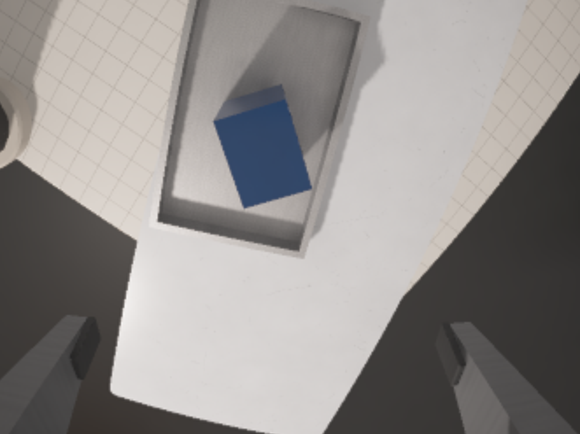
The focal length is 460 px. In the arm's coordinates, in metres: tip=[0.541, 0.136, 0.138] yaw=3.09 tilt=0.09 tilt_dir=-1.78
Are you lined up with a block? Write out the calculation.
Block: at (261, 147)
Going straight down, the gripper lands at: (267, 141)
Gap right in the picture ≈ -0.004 m
Gap up in the picture ≈ -0.004 m
Picture right, in the arm's axes = (cos(yaw), sin(yaw)) = (cos(3.09), sin(3.09)) = (-0.999, 0.052)
Picture up, in the arm's axes = (-sin(yaw), cos(yaw)) = (-0.052, -0.999)
Move = gap right · picture right + gap up · picture up = -0.004 · (-0.999, 0.052) + (-0.004) · (-0.052, -0.999) = (0.004, 0.004) m
New position = tip + move = (0.541, 0.136) + (0.004, 0.004) = (0.545, 0.140) m
Distance to move = √(0.004² + 0.004²) = 0.006 m
Lined up (within 0.02 m)? 0.006 < 0.02, so yes
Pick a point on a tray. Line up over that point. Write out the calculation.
Tray: at (237, 67)
Going straight down, the gripper lands at: (267, 141)
Gap right in the picture ≈ -0.026 m
Gap up in the picture ≈ 0.044 m
Picture right, in the arm's axes = (cos(yaw), sin(yaw)) = (cos(3.09), sin(3.09)) = (-0.999, 0.052)
Picture up, in the arm's axes = (-sin(yaw), cos(yaw)) = (-0.052, -0.999)
Move = gap right · picture right + gap up · picture up = -0.026 · (-0.999, 0.052) + 0.044 · (-0.052, -0.999) = (0.024, -0.045) m
New position = tip + move = (0.541, 0.136) + (0.024, -0.045) = (0.565, 0.091) m
Distance to move = √(0.024² + (-0.045)²) = 0.051 m
Lined up before the move (within 0.02 m)? 0.051 ≥ 0.02, so no
